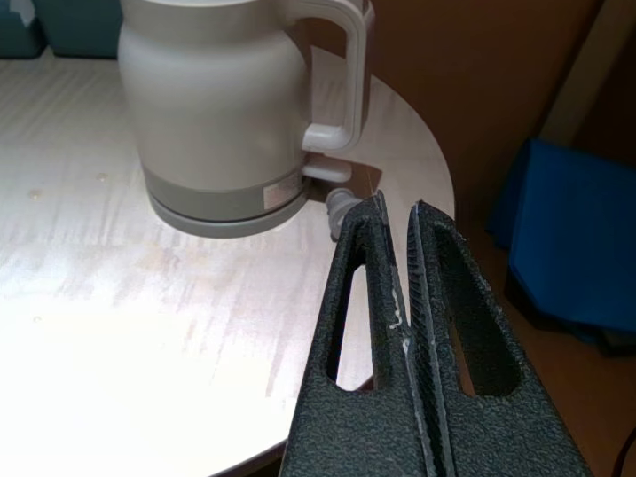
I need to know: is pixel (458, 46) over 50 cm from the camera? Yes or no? Yes.
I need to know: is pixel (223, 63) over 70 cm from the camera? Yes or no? No.
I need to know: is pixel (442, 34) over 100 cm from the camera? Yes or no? No.
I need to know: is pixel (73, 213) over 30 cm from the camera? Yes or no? Yes.
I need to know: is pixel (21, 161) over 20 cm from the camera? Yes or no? Yes.
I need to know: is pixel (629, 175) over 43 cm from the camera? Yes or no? Yes.
